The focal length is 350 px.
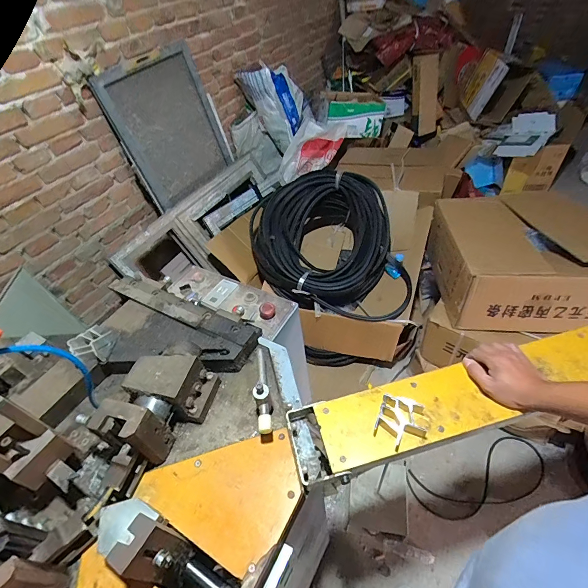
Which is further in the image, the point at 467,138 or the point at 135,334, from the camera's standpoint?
the point at 467,138

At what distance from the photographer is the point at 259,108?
1723mm

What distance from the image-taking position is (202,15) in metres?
1.435

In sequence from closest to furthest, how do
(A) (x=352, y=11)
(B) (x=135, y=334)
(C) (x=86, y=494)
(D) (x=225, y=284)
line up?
(C) (x=86, y=494)
(B) (x=135, y=334)
(D) (x=225, y=284)
(A) (x=352, y=11)

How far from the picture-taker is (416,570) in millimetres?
1154

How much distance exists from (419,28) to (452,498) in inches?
92.79

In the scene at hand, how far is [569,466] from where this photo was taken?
4.369 ft

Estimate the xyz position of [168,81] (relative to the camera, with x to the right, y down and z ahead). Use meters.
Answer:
(-0.512, -0.868, 1.419)

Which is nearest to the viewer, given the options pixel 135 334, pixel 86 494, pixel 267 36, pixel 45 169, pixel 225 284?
pixel 86 494

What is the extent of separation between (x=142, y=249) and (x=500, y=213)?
1.482m

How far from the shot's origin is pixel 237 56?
1.630 metres

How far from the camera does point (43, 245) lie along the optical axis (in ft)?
4.204

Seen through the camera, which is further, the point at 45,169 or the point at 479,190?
the point at 479,190

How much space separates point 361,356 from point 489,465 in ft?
2.099

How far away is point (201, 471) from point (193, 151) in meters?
1.409

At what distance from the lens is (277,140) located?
1865 mm

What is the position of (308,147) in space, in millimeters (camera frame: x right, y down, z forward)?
(74, -766, 1807)

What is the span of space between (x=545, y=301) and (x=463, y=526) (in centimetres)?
84.4

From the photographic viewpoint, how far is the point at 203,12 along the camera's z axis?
1.430 metres

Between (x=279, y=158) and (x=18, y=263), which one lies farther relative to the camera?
(x=279, y=158)

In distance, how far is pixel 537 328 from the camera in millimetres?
1247

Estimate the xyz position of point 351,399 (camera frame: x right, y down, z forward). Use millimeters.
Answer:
(105, 193, 628)

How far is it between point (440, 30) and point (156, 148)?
70.83 inches
